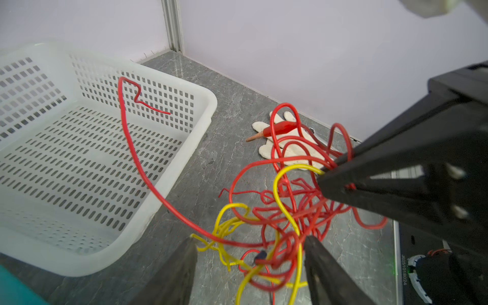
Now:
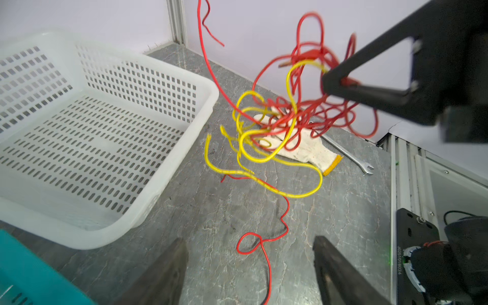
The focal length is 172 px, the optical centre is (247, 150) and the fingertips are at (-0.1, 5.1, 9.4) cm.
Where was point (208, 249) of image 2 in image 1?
[208, 265]
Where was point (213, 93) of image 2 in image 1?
[212, 103]
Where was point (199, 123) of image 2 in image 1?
[199, 133]
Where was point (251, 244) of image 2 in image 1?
[253, 258]
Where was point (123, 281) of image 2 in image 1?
[119, 303]
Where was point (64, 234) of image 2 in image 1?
[57, 260]
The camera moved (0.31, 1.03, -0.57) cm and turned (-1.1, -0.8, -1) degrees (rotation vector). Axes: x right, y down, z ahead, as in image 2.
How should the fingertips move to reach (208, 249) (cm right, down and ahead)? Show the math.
Match in image 1: (208, 265)
Lens distortion: small
Corrected for the turn = (208, 265) rotated by (1.1, 0.8, 1) degrees = (209, 259)
Shift in y = 259 - 249 = 10 px
Pixels from centre = 259 - 150 = 109 px
Depth = (focal length * move down - pixels from centre * move ahead) / shift = (172 * 1.03 - 109 * (-0.57)) / 10 = (177.16 - (-62.13)) / 10 = 239.29 / 10 = 23.9 cm
Right of the camera ~ -5.5 cm
Down from the camera ~ 13.0 cm
From the fingertips = (right, down, depth) - fingertips = (-5.5, 13.0, 23.9) - (-0.1, 5.1, 9.4) = (-5.4, 7.9, 14.5) cm
If I closed now, would that point be between the fingertips? no
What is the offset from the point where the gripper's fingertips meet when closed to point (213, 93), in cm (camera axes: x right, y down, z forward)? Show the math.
Match in image 1: (212, 103)
Lens distortion: small
Corrected for the turn = (212, 103) rotated by (1.1, 0.8, 1) degrees = (215, 99)
Shift in y = 99 - 93 = 6 px, too small to triangulate
Depth ~ 28.2 cm
Right of the camera ~ -5.5 cm
Down from the camera ~ -8.6 cm
From the fingertips = (right, down, depth) - fingertips = (-5.5, -8.6, 28.2) - (-0.1, 5.1, 9.4) = (-5.4, -13.7, 18.8) cm
If I closed now, would that point be between the fingertips? no
